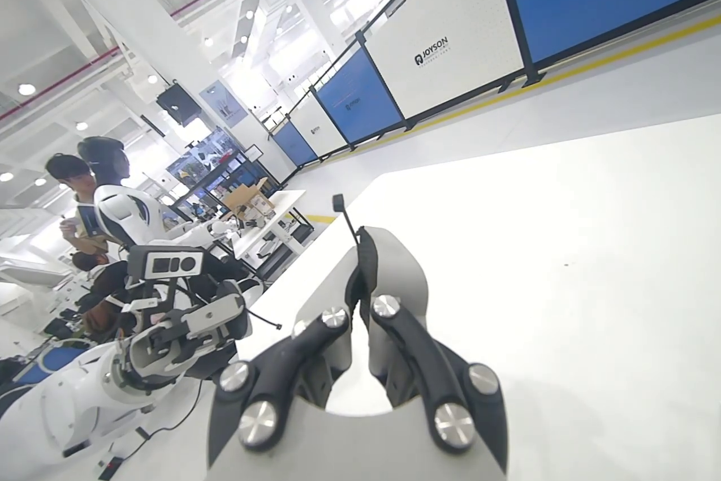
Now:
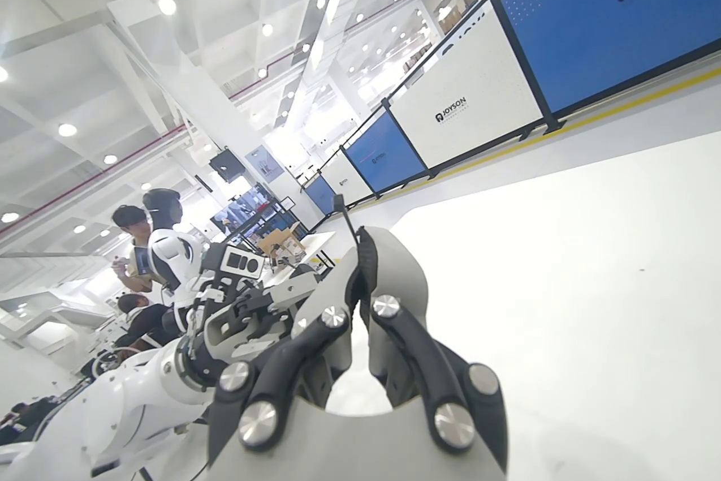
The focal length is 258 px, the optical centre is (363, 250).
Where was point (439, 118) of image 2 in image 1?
[419, 61]
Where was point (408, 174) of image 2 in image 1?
[384, 124]
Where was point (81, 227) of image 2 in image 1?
[8, 174]
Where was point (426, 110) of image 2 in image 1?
[405, 49]
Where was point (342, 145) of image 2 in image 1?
[313, 86]
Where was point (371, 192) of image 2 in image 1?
[345, 142]
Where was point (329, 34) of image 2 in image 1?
out of view
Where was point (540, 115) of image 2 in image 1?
[521, 64]
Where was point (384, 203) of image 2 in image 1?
[359, 156]
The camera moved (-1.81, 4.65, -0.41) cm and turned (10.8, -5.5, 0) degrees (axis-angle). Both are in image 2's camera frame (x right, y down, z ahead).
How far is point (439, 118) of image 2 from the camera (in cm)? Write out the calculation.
Same point in image 1: (419, 61)
Lens distortion: small
With the camera's turn undone = (419, 61) rotated by (-10.8, 5.5, 0) degrees = (438, 124)
Shift in y = 124 − 118 = 6 px, too small to triangulate
Depth by eye ≈ 245.3 cm
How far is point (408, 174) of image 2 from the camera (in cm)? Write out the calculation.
Same point in image 1: (384, 124)
Lens distortion: small
With the camera's turn undone = (384, 124) rotated by (-10.8, 5.5, 0) degrees = (407, 179)
Shift in y = 179 − 174 = 5 px, too small to triangulate
Depth by eye ≈ 316.5 cm
